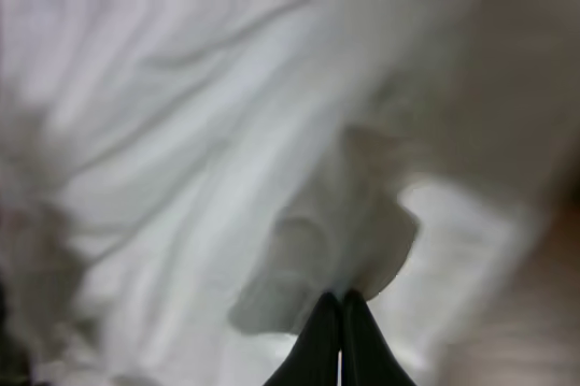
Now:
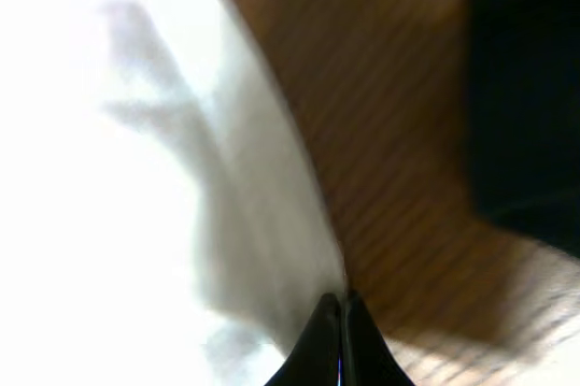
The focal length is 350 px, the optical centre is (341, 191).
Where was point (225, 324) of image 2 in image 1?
out of view
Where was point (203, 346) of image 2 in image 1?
out of view
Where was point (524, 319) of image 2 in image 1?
out of view
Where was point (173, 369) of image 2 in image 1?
out of view
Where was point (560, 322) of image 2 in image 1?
out of view
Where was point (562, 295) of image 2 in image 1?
out of view
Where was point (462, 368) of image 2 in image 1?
out of view
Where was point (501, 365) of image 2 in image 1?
out of view
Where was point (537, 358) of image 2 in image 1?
out of view
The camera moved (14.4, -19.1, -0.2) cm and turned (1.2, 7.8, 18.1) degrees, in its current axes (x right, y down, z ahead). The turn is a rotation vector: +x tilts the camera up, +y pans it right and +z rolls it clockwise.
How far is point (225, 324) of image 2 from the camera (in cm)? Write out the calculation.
In image 1: out of view, so can't triangulate
Depth ≈ 10.9 cm
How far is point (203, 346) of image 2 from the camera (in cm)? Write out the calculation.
In image 1: out of view, so can't triangulate
Depth ≈ 11.4 cm
